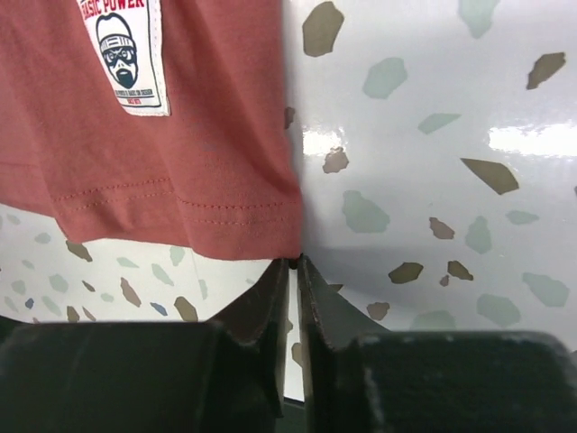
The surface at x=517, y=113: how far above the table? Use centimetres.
0.0
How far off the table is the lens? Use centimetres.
11.9
